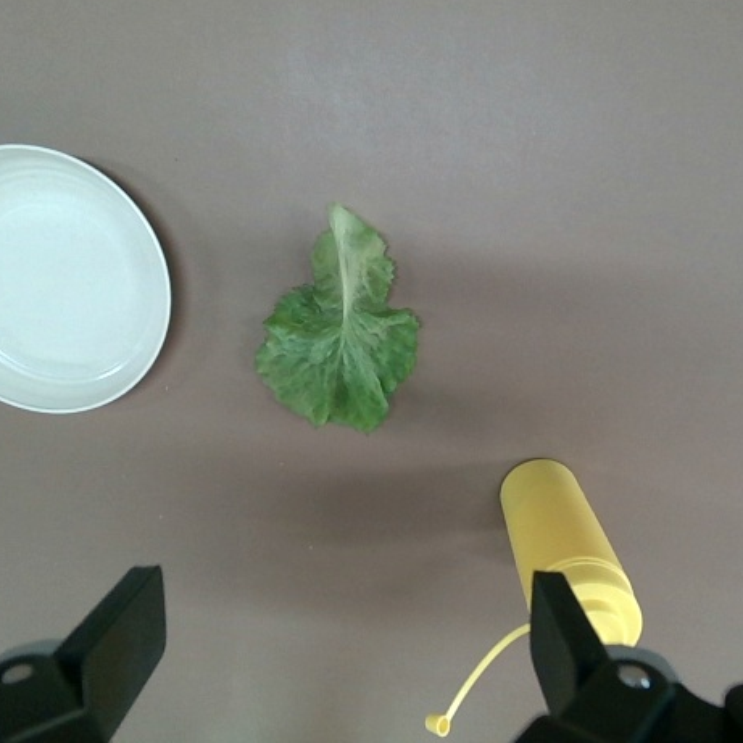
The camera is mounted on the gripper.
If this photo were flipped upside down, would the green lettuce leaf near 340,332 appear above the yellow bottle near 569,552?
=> no
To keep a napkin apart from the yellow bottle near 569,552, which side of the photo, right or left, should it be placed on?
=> left
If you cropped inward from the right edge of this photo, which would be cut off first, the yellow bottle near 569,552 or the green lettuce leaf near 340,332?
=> the yellow bottle
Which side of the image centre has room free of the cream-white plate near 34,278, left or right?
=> right
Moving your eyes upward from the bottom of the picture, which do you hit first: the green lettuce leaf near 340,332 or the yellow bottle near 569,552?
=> the yellow bottle
